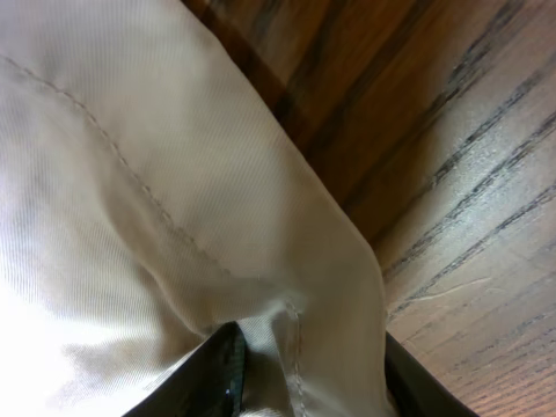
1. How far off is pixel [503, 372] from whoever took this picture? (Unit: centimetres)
9.8 centimetres.
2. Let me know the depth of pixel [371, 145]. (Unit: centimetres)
Approximately 6.7 centimetres.
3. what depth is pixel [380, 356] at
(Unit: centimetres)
I'd say 7.4 centimetres.
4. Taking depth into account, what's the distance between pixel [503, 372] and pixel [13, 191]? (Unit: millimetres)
~125 millimetres
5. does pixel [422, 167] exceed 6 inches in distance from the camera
No
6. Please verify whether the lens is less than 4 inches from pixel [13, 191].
Yes
